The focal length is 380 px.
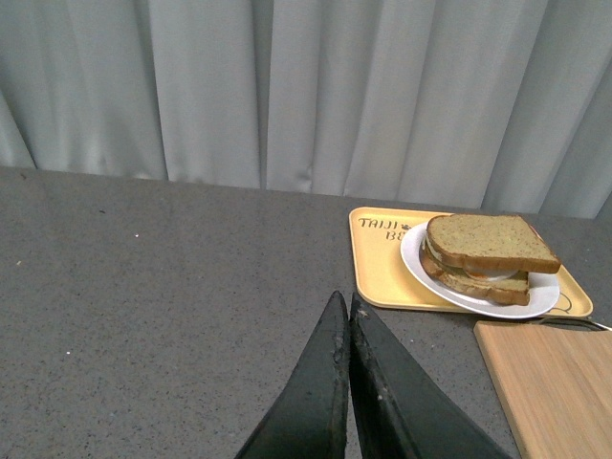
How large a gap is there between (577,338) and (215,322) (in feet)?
1.374

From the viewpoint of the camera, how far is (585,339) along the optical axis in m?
0.440

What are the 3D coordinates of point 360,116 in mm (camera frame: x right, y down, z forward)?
(89, -191, 613)

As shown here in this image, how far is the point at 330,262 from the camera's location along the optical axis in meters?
0.548

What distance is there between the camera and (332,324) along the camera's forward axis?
83 mm

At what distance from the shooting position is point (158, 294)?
0.472 meters

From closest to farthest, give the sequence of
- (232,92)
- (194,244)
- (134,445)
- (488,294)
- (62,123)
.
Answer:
(134,445) → (488,294) → (194,244) → (232,92) → (62,123)

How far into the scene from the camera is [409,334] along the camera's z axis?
44.7 centimetres

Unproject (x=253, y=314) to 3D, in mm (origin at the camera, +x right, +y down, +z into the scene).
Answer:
(-62, 94, 454)

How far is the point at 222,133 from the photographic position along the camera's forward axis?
0.651 metres

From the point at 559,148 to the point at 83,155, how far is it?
84.2 cm

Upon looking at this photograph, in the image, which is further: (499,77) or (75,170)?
(75,170)

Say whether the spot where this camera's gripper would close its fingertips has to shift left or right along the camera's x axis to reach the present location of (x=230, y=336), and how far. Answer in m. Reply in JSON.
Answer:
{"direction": "left", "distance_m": 0.093}

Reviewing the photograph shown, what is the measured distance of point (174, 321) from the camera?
17.18 inches

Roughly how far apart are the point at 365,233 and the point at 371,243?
0.089 feet

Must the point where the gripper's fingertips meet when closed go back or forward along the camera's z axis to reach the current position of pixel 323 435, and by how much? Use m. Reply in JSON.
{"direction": "back", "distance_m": 0.045}

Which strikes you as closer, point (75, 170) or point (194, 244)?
point (194, 244)

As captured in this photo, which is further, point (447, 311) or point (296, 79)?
point (296, 79)

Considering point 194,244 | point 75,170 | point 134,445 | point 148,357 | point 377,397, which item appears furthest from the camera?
point 75,170

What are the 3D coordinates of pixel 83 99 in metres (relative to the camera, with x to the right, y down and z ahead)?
(-0.376, -0.229, 0.642)

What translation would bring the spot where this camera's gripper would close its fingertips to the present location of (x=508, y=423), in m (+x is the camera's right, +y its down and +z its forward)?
(0.182, 0.160, 0.258)

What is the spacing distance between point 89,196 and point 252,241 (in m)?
0.313

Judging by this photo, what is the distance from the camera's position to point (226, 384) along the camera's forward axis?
0.373 m

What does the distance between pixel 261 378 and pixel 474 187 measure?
1.692 feet

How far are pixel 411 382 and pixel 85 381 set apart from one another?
15.57 inches

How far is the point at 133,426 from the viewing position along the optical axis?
1.095 feet

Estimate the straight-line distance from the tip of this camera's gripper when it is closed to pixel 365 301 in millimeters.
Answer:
393
